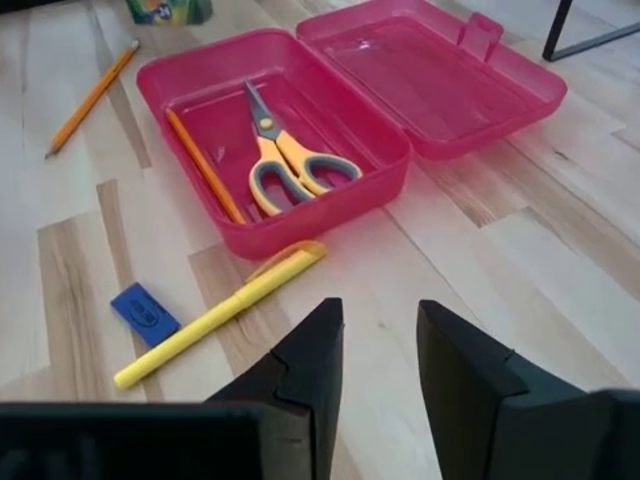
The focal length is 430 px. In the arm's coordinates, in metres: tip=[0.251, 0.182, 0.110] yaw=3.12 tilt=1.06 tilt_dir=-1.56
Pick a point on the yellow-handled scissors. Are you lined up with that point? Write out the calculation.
Yellow-handled scissors: at (283, 150)
Going straight down, the gripper lands at: (375, 448)
Error right in the image ≈ -0.057 m
Error up in the image ≈ 0.205 m
Image right, in the arm's axes = (cos(yaw), sin(yaw)) = (cos(3.12), sin(3.12)) = (-1.000, 0.022)
Image up, in the arm's axes = (-sin(yaw), cos(yaw)) = (-0.022, -1.000)
Move = error right × image right + error up × image up = -0.057 × (-1.000, 0.022) + 0.205 × (-0.022, -1.000) = (0.052, -0.206) m
New position = tip + move = (0.251, 0.182) + (0.052, -0.206) = (0.303, -0.024) m
Length of the move = √(0.052² + (-0.206)²) = 0.212 m
Lined up (within 0.02 m)? 0.212 ≥ 0.02, so no
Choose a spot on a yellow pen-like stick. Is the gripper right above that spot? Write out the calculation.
Yellow pen-like stick: at (220, 314)
Going straight down, the gripper lands at: (375, 448)
Error right in the image ≈ -0.083 m
Error up in the image ≈ 0.069 m
Image right, in the arm's axes = (cos(yaw), sin(yaw)) = (cos(3.12), sin(3.12)) = (-1.000, 0.022)
Image up, in the arm's axes = (-sin(yaw), cos(yaw)) = (-0.022, -1.000)
Move = error right × image right + error up × image up = -0.083 × (-1.000, 0.022) + 0.069 × (-0.022, -1.000) = (0.081, -0.071) m
New position = tip + move = (0.251, 0.182) + (0.081, -0.071) = (0.332, 0.111) m
Length of the move = √(0.081² + (-0.071)²) = 0.108 m
Lined up (within 0.02 m)? 0.108 ≥ 0.02, so no
